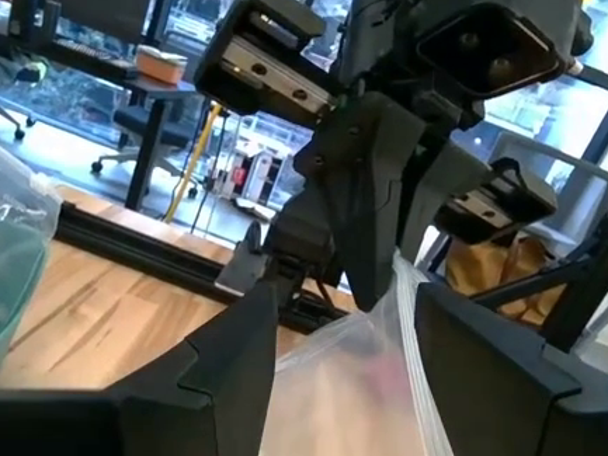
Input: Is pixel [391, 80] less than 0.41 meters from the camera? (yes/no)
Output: Yes.
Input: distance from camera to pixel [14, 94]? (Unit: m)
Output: Roughly 3.253 meters.
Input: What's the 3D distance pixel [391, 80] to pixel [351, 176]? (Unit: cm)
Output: Roughly 4.6 centimeters.
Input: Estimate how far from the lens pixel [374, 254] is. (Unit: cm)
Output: Roughly 17.1 centimeters.
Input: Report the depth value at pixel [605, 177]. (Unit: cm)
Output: Roughly 170.9 centimeters.
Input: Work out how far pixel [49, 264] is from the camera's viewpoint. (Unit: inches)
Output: Roughly 21.5 inches.
